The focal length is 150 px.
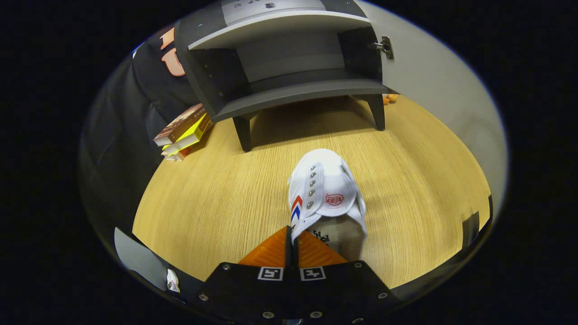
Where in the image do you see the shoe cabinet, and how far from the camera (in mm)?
[289,68], 424 mm

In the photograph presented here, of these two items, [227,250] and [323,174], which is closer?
[323,174]

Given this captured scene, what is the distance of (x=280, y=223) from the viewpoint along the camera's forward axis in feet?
0.687

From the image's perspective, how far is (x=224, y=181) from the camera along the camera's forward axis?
290 millimetres

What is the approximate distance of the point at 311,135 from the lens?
0.329 m

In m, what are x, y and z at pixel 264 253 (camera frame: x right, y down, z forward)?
(-0.021, 0.074, 0.093)

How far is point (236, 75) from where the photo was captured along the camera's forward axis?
34.4 cm

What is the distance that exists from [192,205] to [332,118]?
421 millimetres

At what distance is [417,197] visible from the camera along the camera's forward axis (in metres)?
0.179

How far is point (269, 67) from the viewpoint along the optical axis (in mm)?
416

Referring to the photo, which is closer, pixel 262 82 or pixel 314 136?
pixel 314 136

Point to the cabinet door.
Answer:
[433, 81]

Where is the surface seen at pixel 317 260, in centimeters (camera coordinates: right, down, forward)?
(1.7, 7.5, 8.4)

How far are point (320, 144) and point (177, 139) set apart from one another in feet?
1.399

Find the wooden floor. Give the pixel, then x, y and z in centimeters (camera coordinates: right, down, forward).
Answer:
(216,203), at (-14.8, 7.9, 25.6)

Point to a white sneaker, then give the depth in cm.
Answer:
(326, 194), 13.4 cm

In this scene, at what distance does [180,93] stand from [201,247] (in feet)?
2.961

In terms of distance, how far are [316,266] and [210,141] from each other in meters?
0.479

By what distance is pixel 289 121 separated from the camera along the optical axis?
38.7cm

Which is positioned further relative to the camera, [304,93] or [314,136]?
[314,136]

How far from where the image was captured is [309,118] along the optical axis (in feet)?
1.249
